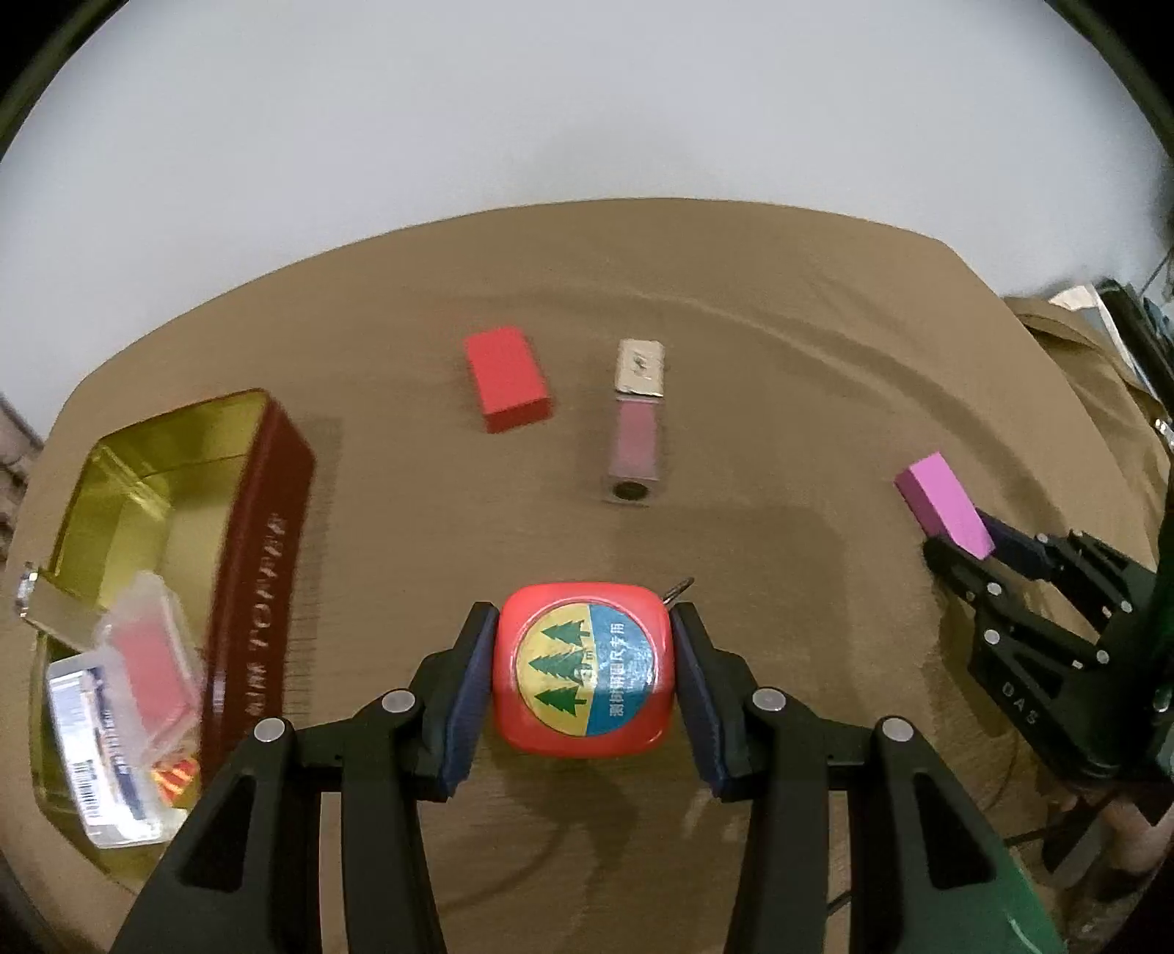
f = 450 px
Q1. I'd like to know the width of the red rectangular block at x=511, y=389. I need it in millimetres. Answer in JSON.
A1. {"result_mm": 28}

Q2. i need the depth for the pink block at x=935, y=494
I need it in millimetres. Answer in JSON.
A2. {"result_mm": 147}

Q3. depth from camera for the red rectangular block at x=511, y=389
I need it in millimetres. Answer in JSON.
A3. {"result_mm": 184}

